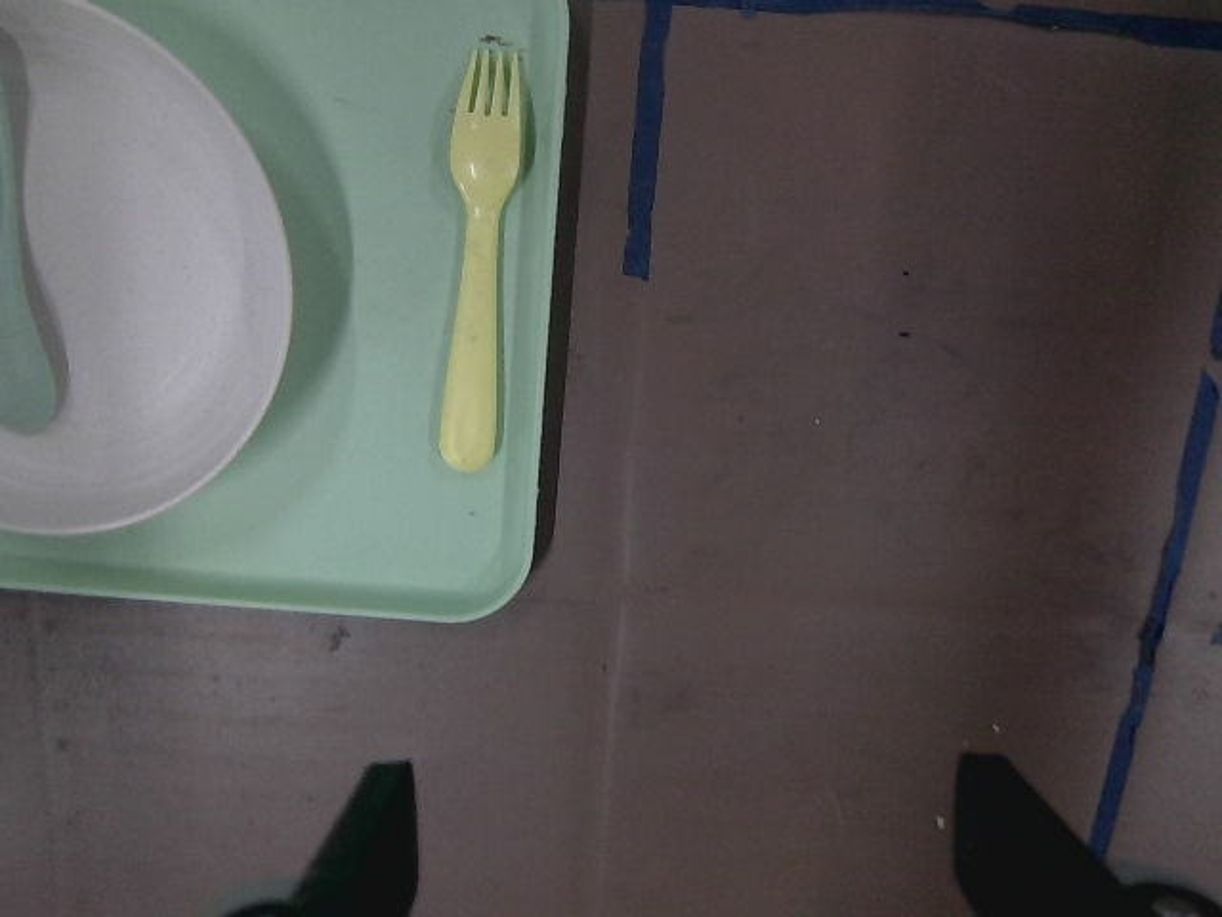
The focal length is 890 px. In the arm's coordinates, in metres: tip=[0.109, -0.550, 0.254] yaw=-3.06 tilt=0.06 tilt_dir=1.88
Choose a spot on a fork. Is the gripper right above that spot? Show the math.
Fork: at (485, 142)
Going straight down, the gripper lands at: (639, 509)
Offset right in the image: about -0.057 m
Offset up in the image: about 0.150 m
Image right, in the arm's axes = (cos(yaw), sin(yaw)) = (cos(-3.06), sin(-3.06)) = (-0.997, -0.082)
Image up, in the arm's axes = (-sin(yaw), cos(yaw)) = (0.082, -0.997)
Move = offset right * image right + offset up * image up = -0.057 * (-0.997, -0.082) + 0.150 * (0.082, -0.997) = (0.069, -0.145) m
Goal = tip + move = (0.109, -0.550) + (0.069, -0.145) = (0.178, -0.695) m
Distance to move = sqrt(0.069^2 + (-0.145)^2) = 0.161 m
Lined up (within 0.02 m)? 0.161 >= 0.02, so no
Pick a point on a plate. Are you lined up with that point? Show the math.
Plate: at (159, 249)
Going straight down, the gripper lands at: (639, 509)
Offset right in the image: about -0.191 m
Offset up in the image: about 0.113 m
Image right, in the arm's axes = (cos(yaw), sin(yaw)) = (cos(-3.06), sin(-3.06)) = (-0.997, -0.082)
Image up, in the arm's axes = (-sin(yaw), cos(yaw)) = (0.082, -0.997)
Move = offset right * image right + offset up * image up = -0.191 * (-0.997, -0.082) + 0.113 * (0.082, -0.997) = (0.200, -0.097) m
Goal = tip + move = (0.109, -0.550) + (0.200, -0.097) = (0.309, -0.647) m
Distance to move = sqrt(0.200^2 + (-0.097)^2) = 0.222 m
Lined up (within 0.02 m)? 0.222 >= 0.02, so no
